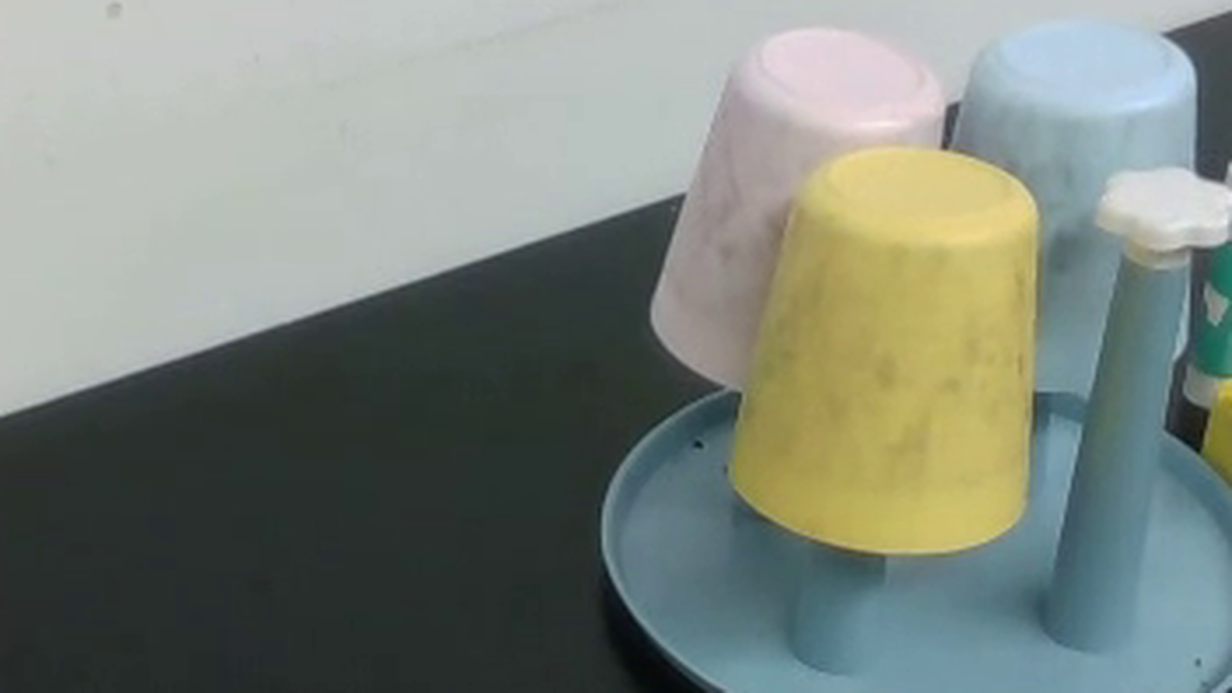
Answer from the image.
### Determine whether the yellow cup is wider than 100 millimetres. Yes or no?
no

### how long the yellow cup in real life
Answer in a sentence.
Tip to tip, the yellow cup measures about 102 millimetres.

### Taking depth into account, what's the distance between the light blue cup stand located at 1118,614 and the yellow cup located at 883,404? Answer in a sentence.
A straight line from the light blue cup stand located at 1118,614 to the yellow cup located at 883,404 would be 138 millimetres long.

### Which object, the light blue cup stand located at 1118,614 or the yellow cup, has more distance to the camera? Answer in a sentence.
Ranking the light blue cup stand located at 1118,614 and the yellow cup by depth, the farther comes out as the light blue cup stand.

